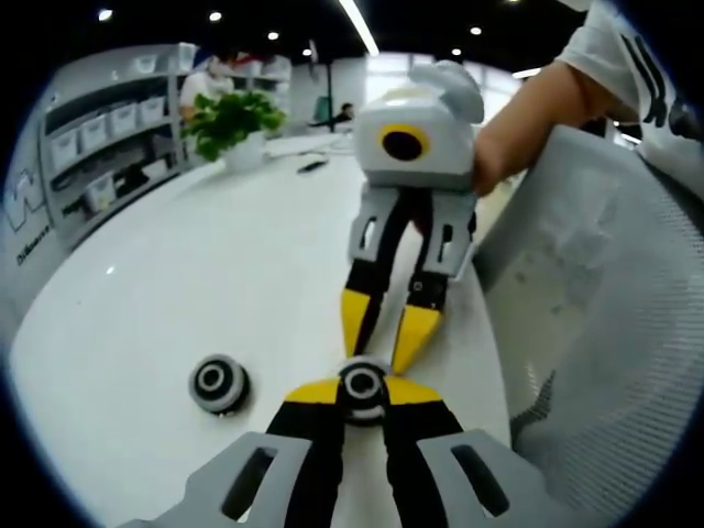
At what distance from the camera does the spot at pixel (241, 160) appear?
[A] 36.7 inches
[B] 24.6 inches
B
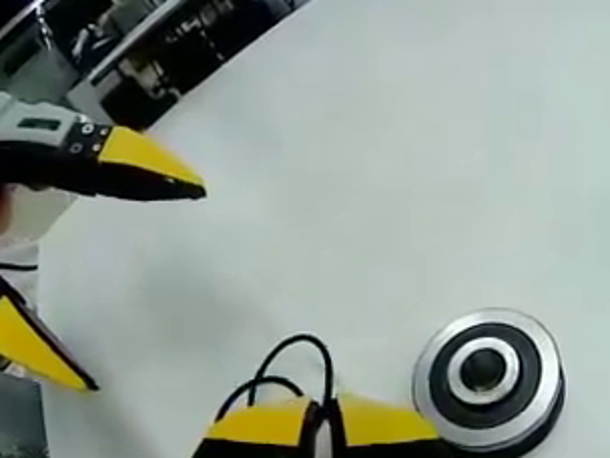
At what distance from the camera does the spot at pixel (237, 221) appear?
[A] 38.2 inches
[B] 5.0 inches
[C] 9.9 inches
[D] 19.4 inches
C
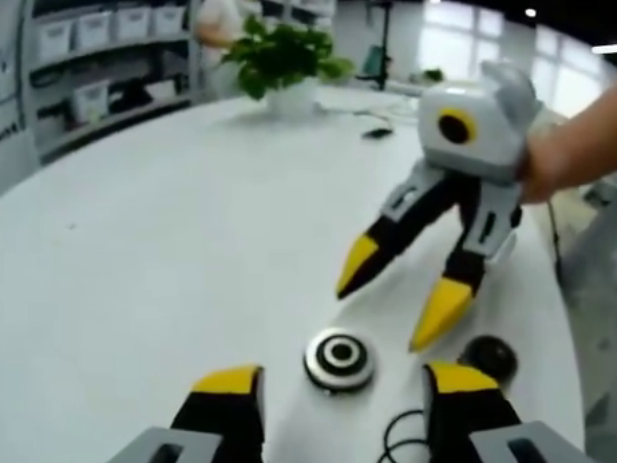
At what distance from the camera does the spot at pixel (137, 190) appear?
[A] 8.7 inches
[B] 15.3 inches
B
